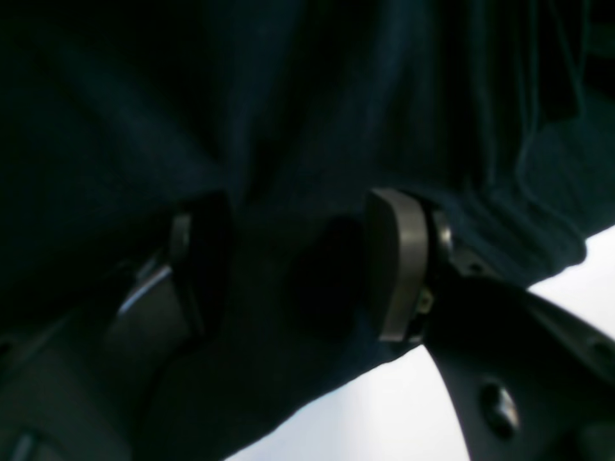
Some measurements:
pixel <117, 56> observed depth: 10.3 centimetres
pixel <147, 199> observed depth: 10.3 centimetres
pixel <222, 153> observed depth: 10.9 centimetres
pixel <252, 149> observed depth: 11.2 centimetres
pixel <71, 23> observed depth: 10.2 centimetres
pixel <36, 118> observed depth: 9.9 centimetres
